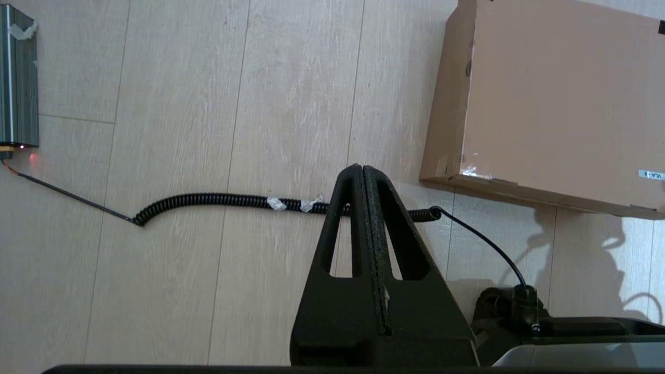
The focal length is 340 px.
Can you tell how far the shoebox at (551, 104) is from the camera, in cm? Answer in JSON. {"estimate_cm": 50.4}
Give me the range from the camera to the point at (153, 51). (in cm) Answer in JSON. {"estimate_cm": 61.1}
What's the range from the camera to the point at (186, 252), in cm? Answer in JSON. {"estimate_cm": 61.0}
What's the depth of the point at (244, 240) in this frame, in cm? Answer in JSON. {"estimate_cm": 61.7}
